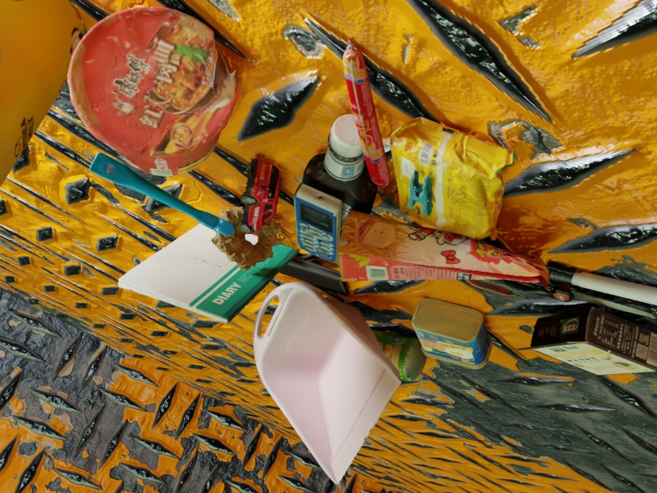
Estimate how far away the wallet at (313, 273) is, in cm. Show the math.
Edges: (282, 266), (348, 291)
Real size: about 10.6 cm
Apparent size = sqrt((348 - 282)^2 + (291 - 266)^2) = 71 px
Focal length: about 680 px
Depth = focal length * real size / apparent size = 680 * 10.6 / 71 = 101.5 cm
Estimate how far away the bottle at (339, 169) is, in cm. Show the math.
Edges: (351, 114), (311, 187)
Real size: about 8.6 cm
Apparent size = sqrt((351 - 311)^2 + (187 - 114)^2) = 83 px
Depth = focal length * real size / apparent size = 680 * 8.6 / 83 = 70.5 cm
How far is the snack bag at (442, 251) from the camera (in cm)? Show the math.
Edges: (339, 264), (544, 267)
Real size: about 20.7 cm
Apparent size = sqrt((544 - 339)^2 + (267 - 264)^2) = 205 px
Depth = focal length * real size / apparent size = 680 * 20.7 / 205 = 68.7 cm
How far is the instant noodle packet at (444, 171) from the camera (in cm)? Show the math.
Edges: (391, 160), (503, 189)
Real size: about 10.7 cm
Apparent size = sqrt((503 - 391)^2 + (189 - 160)^2) = 116 px
Depth = focal length * real size / apparent size = 680 * 10.7 / 116 = 62.7 cm
